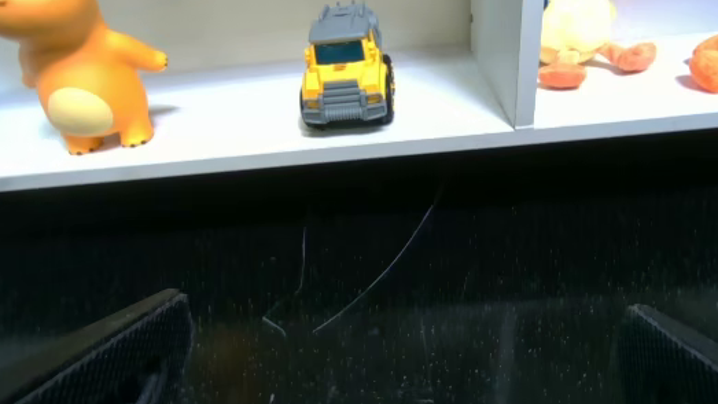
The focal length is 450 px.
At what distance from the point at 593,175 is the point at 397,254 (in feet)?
0.677

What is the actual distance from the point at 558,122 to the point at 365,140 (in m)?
0.133

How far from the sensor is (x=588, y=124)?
0.961 ft

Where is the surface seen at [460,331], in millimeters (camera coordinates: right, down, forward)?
(65, 82, 281)

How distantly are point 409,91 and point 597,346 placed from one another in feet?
0.761

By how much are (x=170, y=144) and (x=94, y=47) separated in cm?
8.1

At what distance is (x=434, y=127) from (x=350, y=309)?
13.9 centimetres

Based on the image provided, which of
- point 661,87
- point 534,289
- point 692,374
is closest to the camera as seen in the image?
point 692,374

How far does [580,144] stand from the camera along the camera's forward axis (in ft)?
1.439

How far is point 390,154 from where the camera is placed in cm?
30.7

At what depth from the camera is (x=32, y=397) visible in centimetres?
6.4

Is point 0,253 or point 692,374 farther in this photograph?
point 0,253

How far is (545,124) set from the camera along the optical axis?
0.296 metres

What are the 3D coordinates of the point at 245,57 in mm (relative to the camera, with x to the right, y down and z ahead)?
(-119, -153, 471)

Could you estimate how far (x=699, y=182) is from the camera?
1.217 ft

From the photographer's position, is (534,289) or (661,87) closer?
(534,289)

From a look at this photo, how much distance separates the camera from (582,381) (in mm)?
242

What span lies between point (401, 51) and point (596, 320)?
311 millimetres

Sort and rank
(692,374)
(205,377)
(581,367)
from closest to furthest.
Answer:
(692,374) → (581,367) → (205,377)

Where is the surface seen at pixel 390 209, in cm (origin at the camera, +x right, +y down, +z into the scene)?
(2.9, 0.6, 39.3)

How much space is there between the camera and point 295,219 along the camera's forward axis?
399 mm

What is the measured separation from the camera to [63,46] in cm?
30.0

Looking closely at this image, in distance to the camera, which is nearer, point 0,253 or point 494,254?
point 494,254
